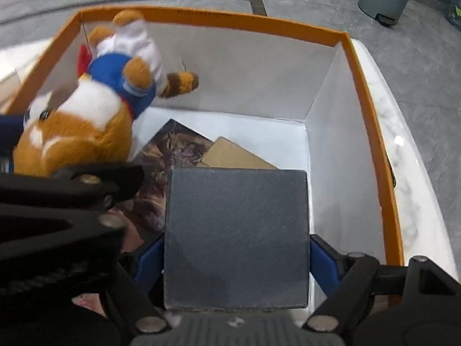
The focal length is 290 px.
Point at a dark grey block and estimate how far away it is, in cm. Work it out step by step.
Pixel: (237, 239)
Endpoints: (164, 239), (309, 242)
Span in pixels = sqrt((309 - 164)^2 + (242 - 239)^2) = 145 px
True span ≈ 6.2 cm
Distance from the camera = focal length * true span / span in pixels = 290 * 6.2 / 145 = 12.4 cm
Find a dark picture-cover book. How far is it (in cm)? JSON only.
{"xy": [172, 156], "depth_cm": 22.2}
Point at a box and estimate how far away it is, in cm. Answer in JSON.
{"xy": [242, 20], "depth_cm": 18.8}
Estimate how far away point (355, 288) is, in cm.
7.2
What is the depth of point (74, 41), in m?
0.183
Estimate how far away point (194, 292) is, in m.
0.113
